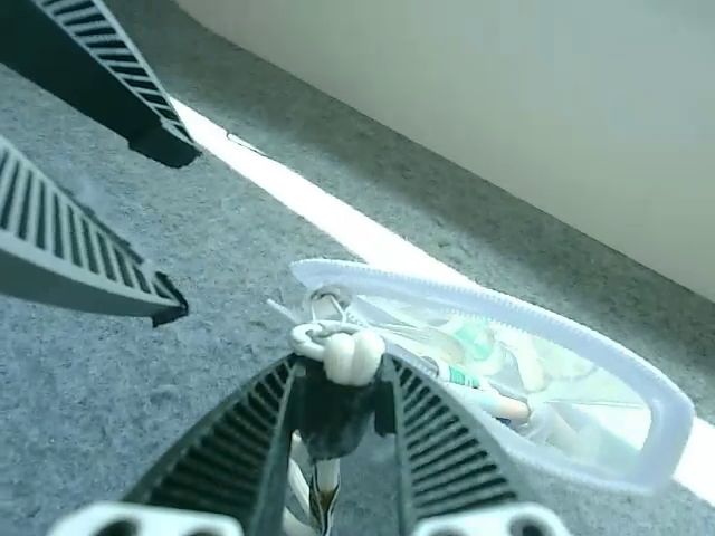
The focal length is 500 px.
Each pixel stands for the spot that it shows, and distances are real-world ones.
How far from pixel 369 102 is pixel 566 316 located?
32.9 centimetres

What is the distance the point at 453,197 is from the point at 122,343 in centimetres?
32.9

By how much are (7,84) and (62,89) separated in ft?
1.513

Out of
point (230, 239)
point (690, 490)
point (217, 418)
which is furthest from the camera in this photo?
point (230, 239)

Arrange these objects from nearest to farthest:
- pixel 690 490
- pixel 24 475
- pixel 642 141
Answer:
pixel 24 475, pixel 690 490, pixel 642 141

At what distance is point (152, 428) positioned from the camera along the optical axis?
27.4cm

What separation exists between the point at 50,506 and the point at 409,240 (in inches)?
12.11

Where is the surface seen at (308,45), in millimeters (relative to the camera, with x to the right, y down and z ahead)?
(-71, -262, 593)

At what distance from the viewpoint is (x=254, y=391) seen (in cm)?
10.8

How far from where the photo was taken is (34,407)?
0.269 meters

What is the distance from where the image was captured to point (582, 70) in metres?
0.442

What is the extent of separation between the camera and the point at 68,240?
9.9cm

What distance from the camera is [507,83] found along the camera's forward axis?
484 mm

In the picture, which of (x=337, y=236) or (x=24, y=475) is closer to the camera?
(x=24, y=475)

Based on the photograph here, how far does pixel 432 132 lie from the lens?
556mm

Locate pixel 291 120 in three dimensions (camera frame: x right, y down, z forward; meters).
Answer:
(-0.085, -0.161, 0.545)

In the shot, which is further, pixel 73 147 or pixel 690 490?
pixel 73 147

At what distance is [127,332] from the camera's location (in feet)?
1.028

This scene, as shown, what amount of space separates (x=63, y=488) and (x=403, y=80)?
470 millimetres

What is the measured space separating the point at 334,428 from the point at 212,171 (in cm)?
37.4

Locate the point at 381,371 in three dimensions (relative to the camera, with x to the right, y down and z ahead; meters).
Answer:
(0.003, 0.024, 0.120)

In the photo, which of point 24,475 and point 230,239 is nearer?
point 24,475

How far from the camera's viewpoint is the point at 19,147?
416 millimetres
